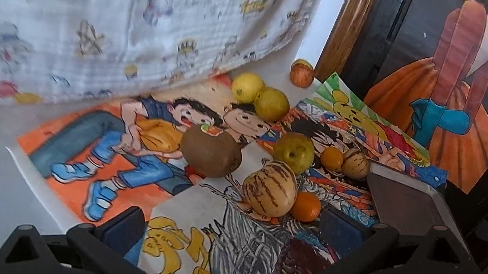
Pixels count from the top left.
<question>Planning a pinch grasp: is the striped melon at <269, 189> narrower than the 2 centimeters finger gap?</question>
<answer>no</answer>
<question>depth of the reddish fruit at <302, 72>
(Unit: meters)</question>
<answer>0.662 meters</answer>
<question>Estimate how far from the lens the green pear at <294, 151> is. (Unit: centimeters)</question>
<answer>30.8 centimeters</answer>
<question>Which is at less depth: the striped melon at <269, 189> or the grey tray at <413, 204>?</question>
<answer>the striped melon</answer>
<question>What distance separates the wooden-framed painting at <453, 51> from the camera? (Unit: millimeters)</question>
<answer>679 millimeters</answer>
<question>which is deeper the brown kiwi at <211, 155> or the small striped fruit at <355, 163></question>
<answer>the small striped fruit</answer>
